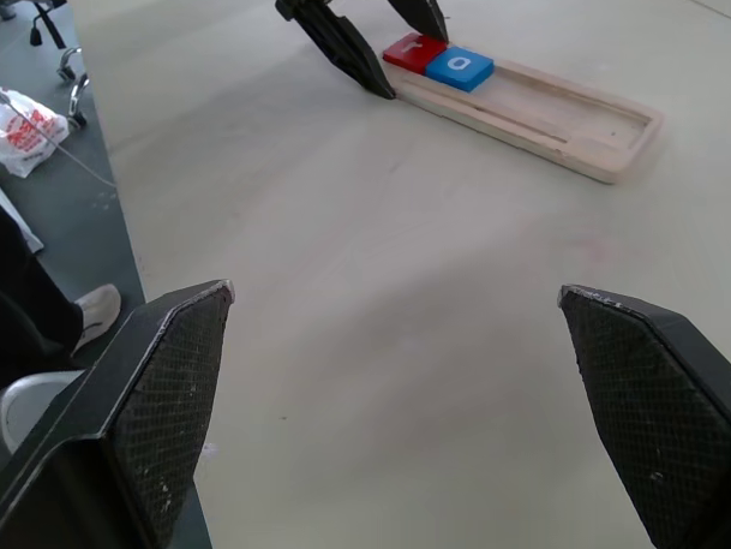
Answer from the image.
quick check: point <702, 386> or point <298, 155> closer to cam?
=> Point <702, 386> is closer to the camera.
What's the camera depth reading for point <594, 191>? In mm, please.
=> It's roughly 226 mm from the lens.
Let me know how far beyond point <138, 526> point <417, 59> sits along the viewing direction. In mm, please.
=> Point <417, 59> sits 230 mm further back.
